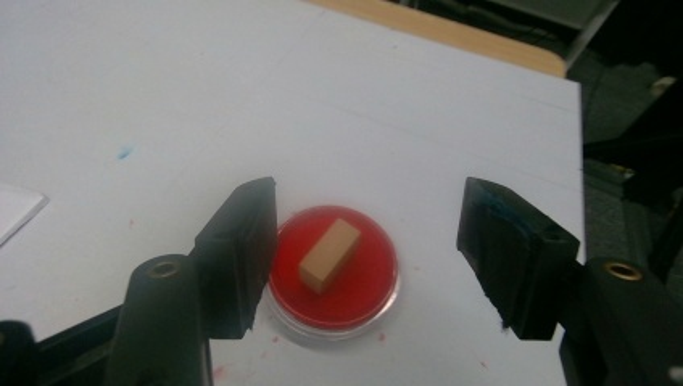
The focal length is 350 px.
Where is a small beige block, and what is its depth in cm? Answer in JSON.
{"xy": [331, 253], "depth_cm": 17.7}
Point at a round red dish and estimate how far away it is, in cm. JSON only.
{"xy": [340, 309], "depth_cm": 18.3}
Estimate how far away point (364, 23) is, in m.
0.383
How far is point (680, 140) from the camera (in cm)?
101.5
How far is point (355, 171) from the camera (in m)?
0.260
